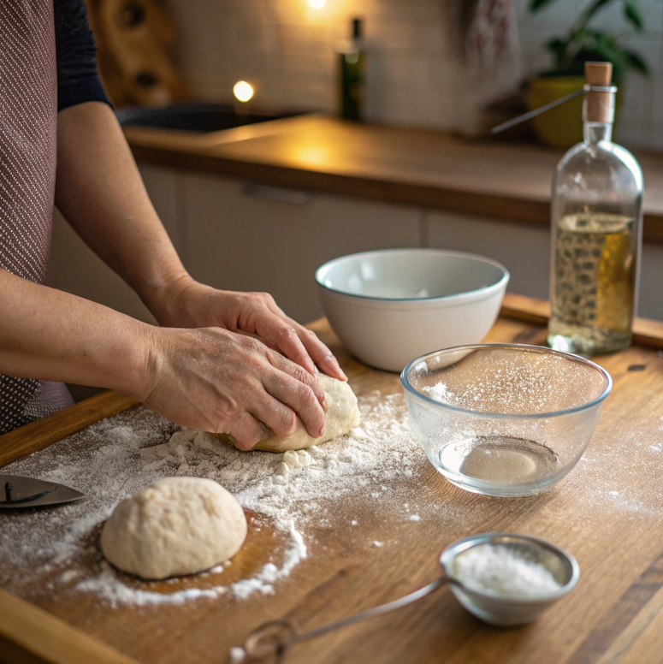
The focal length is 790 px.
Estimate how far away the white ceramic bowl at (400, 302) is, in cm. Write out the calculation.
Opposite edges: (317, 292), (508, 279)
Actual size ≈ 25.0 cm
Size in pixels = sqrt((508 - 317)^2 + (292 - 279)^2) = 191 px
Distance = focal length * actual size / size in pixels = 790 * 25.0 / 191 = 103.4 cm
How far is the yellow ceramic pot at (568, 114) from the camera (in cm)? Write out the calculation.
Opposite edges: (525, 102), (623, 102)
Actual size ≈ 26.1 cm
Size in pixels = 623 - 525 = 98 px
Distance = focal length * actual size / size in pixels = 790 * 26.1 / 98 = 210.4 cm
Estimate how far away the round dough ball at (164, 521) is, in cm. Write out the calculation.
Opposite edges: (103, 527), (247, 527)
Actual size ≈ 12.0 cm
Size in pixels = 247 - 103 = 144 px
Distance = focal length * actual size / size in pixels = 790 * 12.0 / 144 = 65.8 cm
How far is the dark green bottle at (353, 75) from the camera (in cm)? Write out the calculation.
Opposite edges: (353, 18), (353, 120)
Actual size ≈ 33.4 cm
Size in pixels = 120 - 18 = 102 px
Distance = focal length * actual size / size in pixels = 790 * 33.4 / 102 = 258.7 cm
